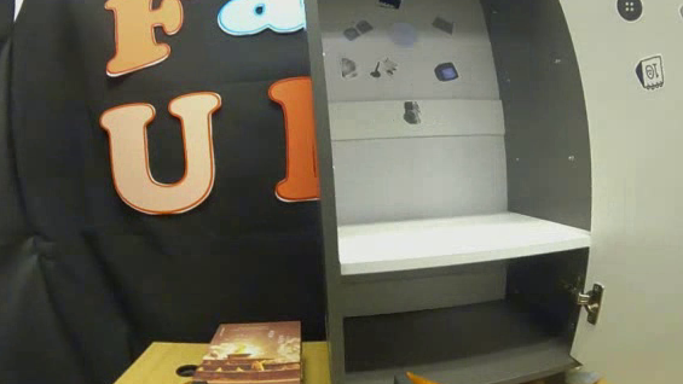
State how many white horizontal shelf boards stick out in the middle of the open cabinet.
One white shelf
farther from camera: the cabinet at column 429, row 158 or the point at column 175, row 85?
point at column 175, row 85
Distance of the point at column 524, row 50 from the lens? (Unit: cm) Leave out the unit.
60.3
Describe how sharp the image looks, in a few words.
Slightly soft and blurry
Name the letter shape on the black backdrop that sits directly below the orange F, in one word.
U
